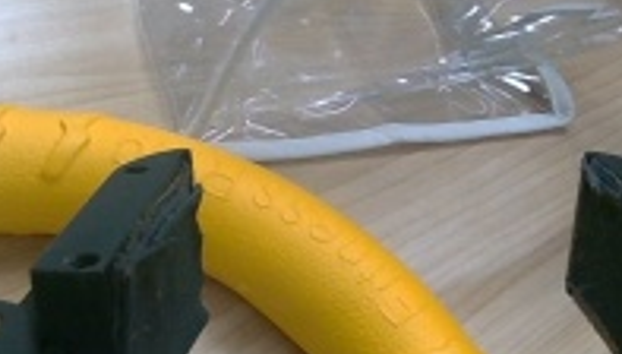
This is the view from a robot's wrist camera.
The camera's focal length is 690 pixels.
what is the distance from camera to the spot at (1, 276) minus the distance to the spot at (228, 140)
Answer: -63 mm
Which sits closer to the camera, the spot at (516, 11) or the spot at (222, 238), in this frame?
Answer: the spot at (222, 238)
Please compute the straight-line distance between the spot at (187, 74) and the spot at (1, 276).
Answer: 123 mm
